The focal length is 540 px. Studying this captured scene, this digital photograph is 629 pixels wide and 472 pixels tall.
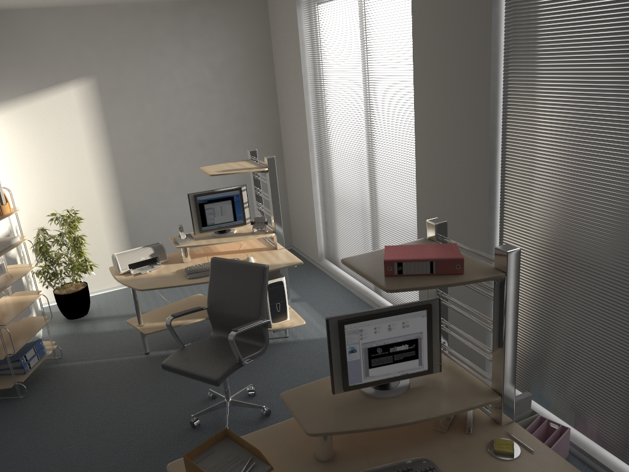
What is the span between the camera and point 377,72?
4.49 m

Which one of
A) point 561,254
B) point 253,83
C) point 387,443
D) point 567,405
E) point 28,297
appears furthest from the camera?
point 253,83

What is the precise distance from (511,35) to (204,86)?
380 cm

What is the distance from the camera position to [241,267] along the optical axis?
147 inches

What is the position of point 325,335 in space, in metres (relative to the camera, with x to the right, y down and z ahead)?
(0.10, 0.88, 4.81)

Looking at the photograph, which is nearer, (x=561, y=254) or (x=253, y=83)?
(x=561, y=254)

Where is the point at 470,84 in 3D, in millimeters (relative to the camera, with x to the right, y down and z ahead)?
(972, -945, 3400)

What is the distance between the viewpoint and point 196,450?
230 centimetres

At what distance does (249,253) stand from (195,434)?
166 cm

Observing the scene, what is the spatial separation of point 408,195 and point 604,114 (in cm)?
189

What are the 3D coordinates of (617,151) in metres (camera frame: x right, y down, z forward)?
(1.48, -0.41, 2.66)

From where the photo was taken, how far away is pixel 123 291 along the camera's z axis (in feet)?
20.2

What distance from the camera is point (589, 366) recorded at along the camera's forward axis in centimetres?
310

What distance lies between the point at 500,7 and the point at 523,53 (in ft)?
1.03

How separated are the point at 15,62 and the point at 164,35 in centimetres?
147

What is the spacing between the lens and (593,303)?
297 centimetres

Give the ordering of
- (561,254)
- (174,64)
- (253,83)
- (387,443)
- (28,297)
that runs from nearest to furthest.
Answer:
1. (387,443)
2. (561,254)
3. (28,297)
4. (174,64)
5. (253,83)

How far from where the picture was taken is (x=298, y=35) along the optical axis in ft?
18.2

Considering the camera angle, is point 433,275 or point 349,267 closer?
point 433,275

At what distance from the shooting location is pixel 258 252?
4831 millimetres

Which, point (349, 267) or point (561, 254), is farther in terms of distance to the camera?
point (561, 254)

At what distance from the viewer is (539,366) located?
347 centimetres

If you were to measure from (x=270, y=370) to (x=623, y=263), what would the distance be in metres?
2.67
